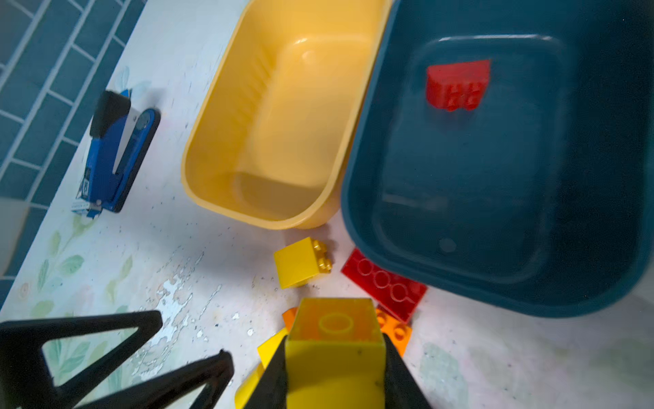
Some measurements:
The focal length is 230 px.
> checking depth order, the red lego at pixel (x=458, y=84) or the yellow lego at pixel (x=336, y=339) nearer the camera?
The yellow lego
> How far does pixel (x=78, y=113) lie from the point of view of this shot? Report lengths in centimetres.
44.8 centimetres
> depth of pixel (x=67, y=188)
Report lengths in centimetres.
39.2 centimetres
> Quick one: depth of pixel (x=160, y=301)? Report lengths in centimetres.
27.8 centimetres
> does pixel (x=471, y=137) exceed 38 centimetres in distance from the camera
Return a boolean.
False
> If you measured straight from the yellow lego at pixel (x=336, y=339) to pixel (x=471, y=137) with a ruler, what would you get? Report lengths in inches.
8.4 inches
